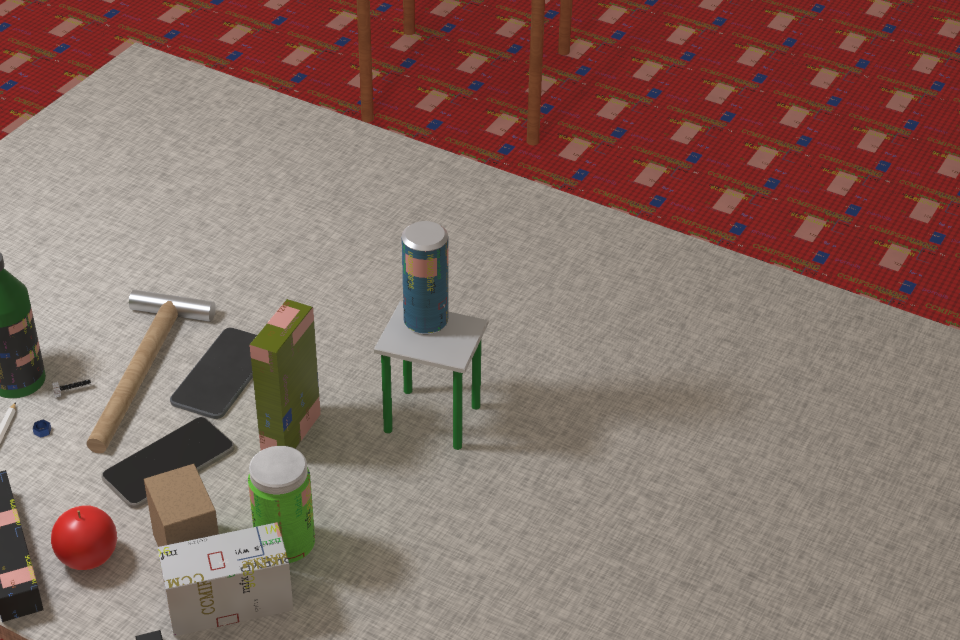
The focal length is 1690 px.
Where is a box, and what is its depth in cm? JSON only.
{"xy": [226, 578], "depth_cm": 179.6}
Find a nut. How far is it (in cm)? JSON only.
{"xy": [41, 425], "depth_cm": 206.6}
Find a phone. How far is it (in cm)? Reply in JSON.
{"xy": [217, 376], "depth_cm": 213.0}
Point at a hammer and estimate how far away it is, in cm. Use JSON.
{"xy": [145, 355], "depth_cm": 213.5}
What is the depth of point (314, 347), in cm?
201.4
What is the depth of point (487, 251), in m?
2.338
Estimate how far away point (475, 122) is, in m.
3.817
